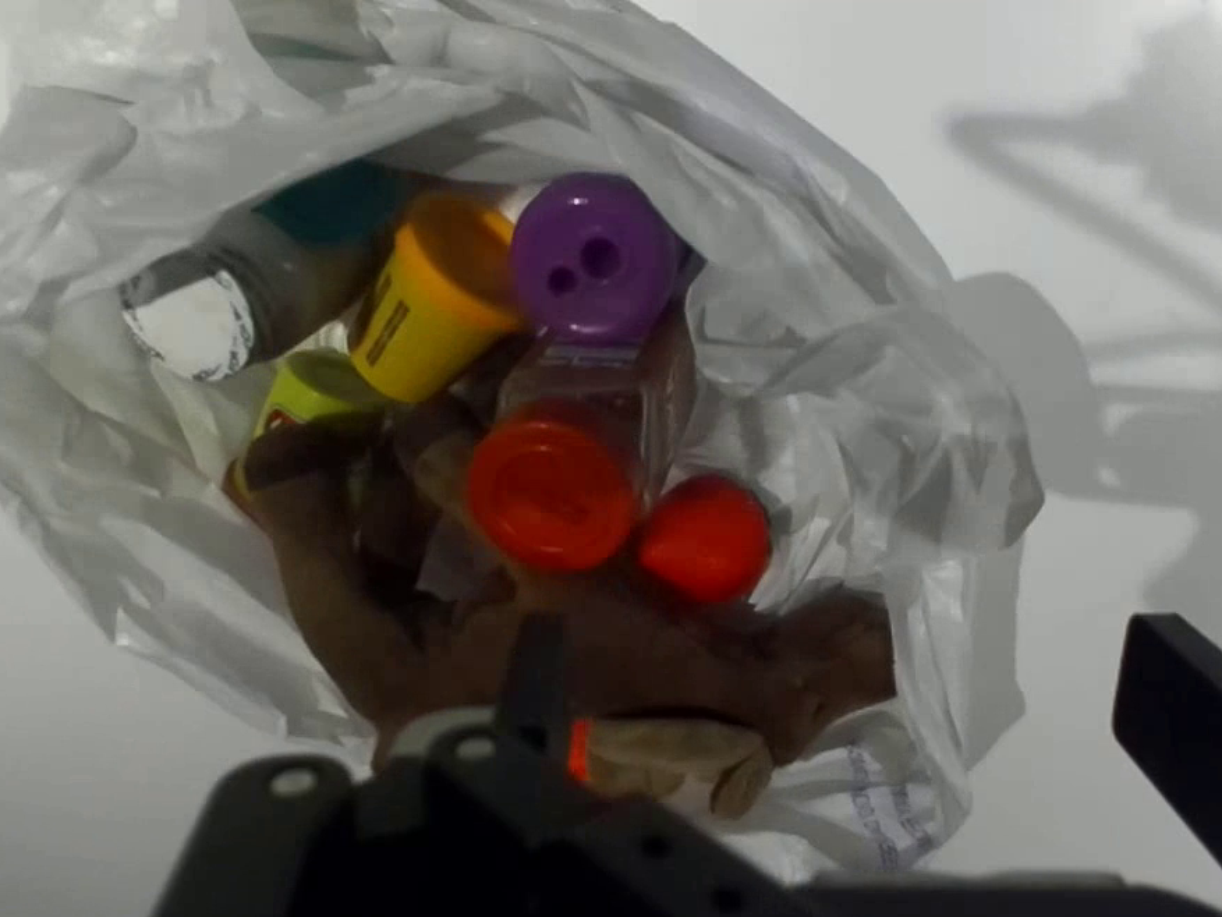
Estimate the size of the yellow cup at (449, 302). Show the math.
Real span ≈ 6.8 cm
Edge pixels: (406, 402), (490, 209)
Apparent span = √((490 - 406)² + (402 - 209)²) = 210 px
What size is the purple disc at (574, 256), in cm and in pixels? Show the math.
Real span ≈ 4.5 cm
Edge pixels: (510, 254), (677, 261)
Apparent span = √((677 - 510)² + (261 - 254)²) = 167 px
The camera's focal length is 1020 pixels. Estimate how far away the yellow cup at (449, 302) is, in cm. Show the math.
Depth = focal length · real span / apparent span = 1020 · 6.8 / 210 = 33.0 cm
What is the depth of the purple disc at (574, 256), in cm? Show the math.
Depth = focal length · real span / apparent span = 1020 · 4.5 / 167 = 27.5 cm
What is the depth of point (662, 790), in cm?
33.0
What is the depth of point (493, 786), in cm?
10.9
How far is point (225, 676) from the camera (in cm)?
33.5
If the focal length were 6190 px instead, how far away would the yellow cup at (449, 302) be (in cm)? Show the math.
Depth = focal length · real span / apparent span = 6190 · 6.8 / 210 = 200.4 cm
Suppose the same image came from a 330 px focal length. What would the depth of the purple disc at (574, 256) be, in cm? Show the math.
Depth = focal length · real span / apparent span = 330 · 4.5 / 167 = 8.9 cm
